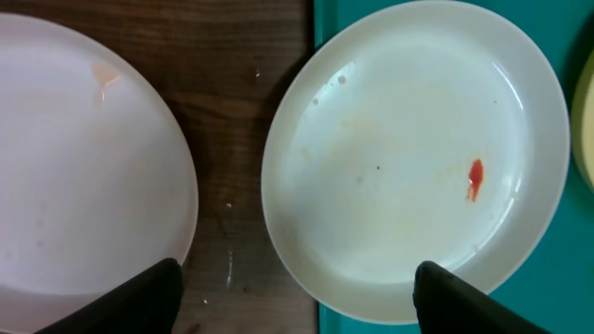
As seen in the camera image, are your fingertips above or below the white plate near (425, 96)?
below
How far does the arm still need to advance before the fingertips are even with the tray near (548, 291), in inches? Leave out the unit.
3.7
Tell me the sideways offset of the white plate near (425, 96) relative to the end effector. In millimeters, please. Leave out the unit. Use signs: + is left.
-77
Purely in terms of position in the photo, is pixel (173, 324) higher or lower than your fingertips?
lower
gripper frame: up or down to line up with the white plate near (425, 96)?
up
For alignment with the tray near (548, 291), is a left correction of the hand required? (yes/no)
no
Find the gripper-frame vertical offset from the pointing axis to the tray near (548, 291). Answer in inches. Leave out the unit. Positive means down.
4.5
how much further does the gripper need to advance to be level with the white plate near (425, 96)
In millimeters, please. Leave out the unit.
109
